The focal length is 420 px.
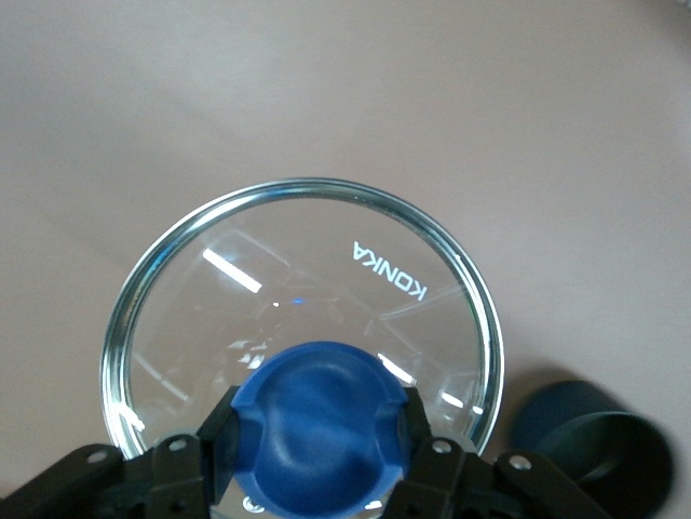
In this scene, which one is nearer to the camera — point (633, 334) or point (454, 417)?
point (454, 417)

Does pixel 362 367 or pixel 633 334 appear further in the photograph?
pixel 633 334

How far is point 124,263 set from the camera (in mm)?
480

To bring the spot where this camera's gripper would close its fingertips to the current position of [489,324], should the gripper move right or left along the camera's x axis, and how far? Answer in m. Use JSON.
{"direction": "right", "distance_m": 0.074}

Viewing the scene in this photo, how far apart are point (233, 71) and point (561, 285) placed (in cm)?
44.8

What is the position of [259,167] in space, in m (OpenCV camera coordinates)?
(-0.099, -0.107, 0.463)

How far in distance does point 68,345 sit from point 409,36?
528mm

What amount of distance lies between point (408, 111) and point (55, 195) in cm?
40.2

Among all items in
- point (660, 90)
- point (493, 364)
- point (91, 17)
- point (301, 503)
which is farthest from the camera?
point (660, 90)

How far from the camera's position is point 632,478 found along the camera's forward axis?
486 mm

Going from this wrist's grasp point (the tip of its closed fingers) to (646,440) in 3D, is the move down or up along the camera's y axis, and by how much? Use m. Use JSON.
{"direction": "down", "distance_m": 0.136}

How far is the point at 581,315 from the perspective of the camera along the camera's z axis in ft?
1.67

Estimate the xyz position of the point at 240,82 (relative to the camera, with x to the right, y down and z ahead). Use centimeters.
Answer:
(-11.6, -19.4, 44.5)

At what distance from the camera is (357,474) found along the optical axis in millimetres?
137

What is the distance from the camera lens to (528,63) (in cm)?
45.1

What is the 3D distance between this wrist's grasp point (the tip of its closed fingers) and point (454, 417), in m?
0.07

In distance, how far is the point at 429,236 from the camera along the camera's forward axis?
0.597 feet

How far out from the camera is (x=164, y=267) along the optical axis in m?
0.17

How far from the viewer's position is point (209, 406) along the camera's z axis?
0.885ft

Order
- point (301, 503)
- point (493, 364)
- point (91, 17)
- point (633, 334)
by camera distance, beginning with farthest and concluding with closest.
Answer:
point (633, 334)
point (91, 17)
point (493, 364)
point (301, 503)

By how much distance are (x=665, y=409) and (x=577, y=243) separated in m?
0.26

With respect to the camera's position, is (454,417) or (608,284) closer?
(454,417)

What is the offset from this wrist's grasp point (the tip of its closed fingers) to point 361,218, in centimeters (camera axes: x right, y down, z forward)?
(2.3, -11.0, 28.3)

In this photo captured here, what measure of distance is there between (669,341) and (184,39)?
67.0cm

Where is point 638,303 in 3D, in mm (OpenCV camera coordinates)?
(356, 48, 509)

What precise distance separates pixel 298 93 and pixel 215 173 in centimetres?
12.6

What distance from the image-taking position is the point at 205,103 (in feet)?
1.47
